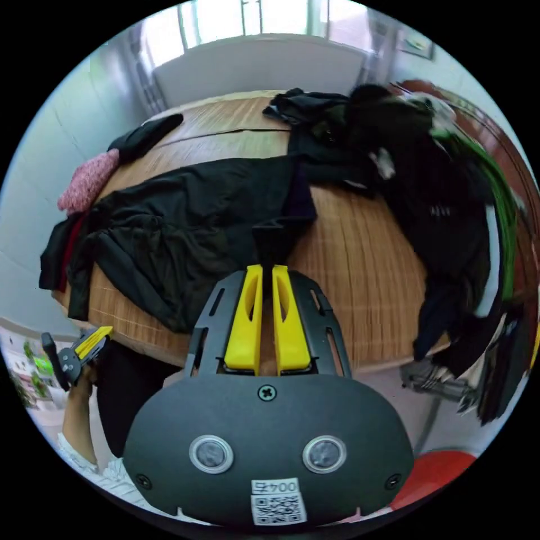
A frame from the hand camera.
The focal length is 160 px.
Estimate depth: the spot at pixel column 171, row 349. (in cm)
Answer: Approx. 25 cm
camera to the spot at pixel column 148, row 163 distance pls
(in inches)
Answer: Approx. 17 in
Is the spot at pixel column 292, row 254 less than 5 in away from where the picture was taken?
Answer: No
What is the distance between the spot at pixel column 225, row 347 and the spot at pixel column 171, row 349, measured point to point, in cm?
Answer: Approx. 27 cm
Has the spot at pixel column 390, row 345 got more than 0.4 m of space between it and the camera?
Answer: No
